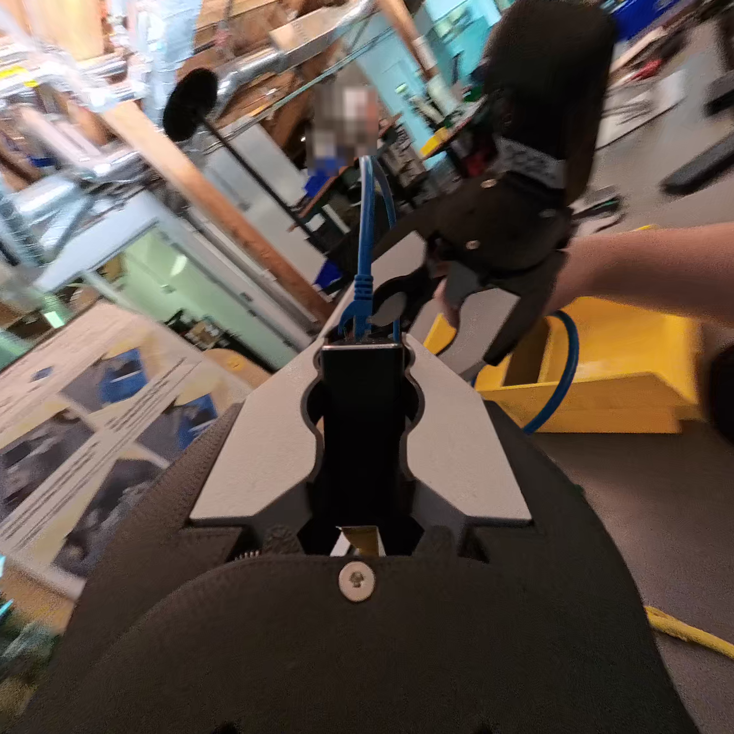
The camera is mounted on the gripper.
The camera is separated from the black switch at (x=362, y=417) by 105 millimetres.
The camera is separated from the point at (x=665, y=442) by 285 millimetres.
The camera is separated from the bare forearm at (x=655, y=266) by 203 millimetres.
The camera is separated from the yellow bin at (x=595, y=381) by 259 millimetres.
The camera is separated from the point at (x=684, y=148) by 593 millimetres.
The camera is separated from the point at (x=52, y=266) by 2977 millimetres.
